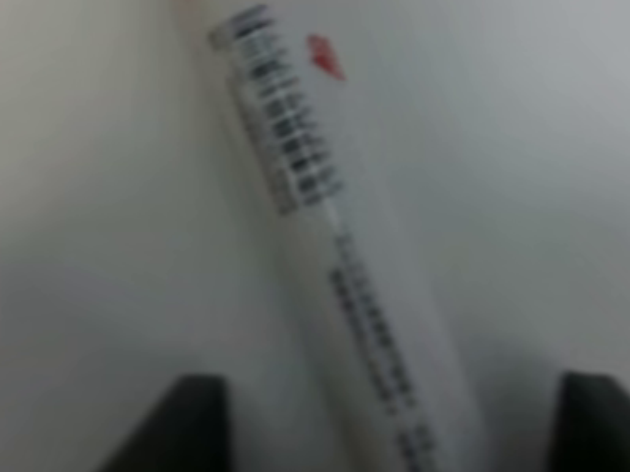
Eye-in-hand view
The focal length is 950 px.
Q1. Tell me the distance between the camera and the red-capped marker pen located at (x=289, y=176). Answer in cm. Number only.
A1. 11.7

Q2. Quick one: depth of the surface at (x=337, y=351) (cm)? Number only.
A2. 11.7

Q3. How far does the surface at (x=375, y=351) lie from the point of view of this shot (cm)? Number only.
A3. 11.4

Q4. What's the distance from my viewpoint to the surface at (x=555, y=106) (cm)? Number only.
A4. 12.5

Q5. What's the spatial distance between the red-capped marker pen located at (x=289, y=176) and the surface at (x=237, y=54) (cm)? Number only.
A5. 1.7

